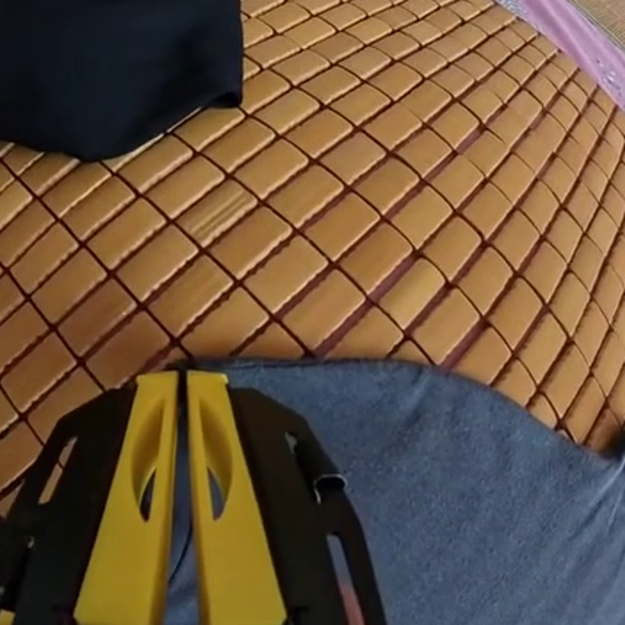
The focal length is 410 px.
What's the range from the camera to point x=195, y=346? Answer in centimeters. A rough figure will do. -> About 17 cm.
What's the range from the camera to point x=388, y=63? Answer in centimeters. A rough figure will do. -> About 25 cm.
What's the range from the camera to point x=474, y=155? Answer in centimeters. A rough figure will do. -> About 24 cm.
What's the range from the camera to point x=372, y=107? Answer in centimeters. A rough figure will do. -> About 23 cm.
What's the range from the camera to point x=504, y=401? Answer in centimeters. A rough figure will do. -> About 19 cm.
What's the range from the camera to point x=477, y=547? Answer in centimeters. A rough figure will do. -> About 17 cm.
